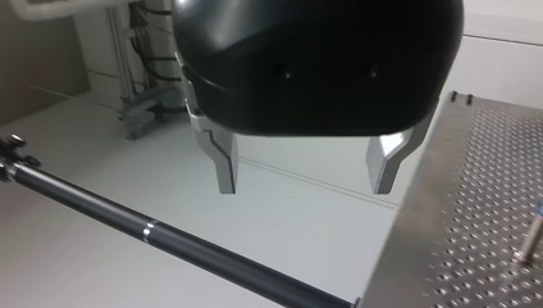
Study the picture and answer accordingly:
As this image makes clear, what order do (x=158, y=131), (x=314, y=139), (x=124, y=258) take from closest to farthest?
(x=124, y=258)
(x=314, y=139)
(x=158, y=131)

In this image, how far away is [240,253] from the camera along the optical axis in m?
1.33

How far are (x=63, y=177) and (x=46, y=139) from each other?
40.3cm

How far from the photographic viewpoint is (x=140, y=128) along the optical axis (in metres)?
2.02

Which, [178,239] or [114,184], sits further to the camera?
[114,184]

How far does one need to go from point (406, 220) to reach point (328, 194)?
3.883ft

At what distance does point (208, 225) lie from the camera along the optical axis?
144.8 cm

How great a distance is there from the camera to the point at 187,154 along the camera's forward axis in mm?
1871

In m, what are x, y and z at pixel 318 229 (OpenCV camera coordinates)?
(0.158, 0.234, 1.451)

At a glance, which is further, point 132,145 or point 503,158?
point 132,145

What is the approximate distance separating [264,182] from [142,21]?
967 mm

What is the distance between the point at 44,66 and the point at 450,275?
241.8 cm

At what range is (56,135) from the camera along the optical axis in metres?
2.00

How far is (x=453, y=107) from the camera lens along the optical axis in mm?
750

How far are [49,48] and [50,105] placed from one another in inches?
12.88

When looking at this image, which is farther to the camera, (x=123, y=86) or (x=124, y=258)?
(x=123, y=86)

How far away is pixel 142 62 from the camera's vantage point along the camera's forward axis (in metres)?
1.95

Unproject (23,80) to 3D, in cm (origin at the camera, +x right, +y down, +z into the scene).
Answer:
(-136.6, -46.5, 211.1)

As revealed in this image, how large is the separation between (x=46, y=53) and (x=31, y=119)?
0.38 metres

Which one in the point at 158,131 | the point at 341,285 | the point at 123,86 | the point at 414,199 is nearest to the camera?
the point at 414,199

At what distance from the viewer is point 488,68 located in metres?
1.17

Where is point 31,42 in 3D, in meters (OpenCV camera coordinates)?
(-1.312, -0.660, 2.090)

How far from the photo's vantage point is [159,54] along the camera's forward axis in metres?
1.97
